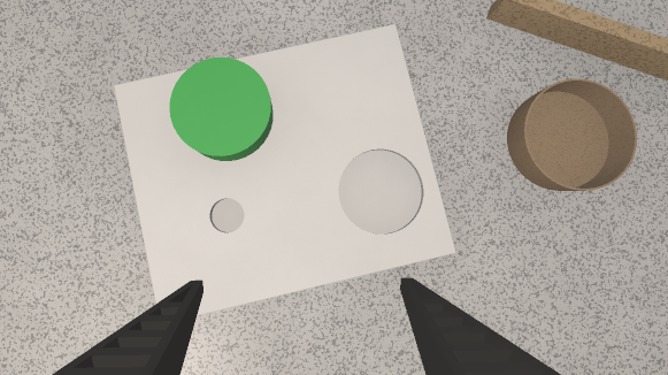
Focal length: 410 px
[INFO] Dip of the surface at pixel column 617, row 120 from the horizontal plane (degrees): 88
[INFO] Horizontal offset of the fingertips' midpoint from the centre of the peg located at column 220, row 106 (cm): 9
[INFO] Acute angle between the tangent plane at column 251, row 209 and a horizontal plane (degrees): 0
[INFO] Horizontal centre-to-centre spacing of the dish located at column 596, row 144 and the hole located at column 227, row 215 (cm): 20
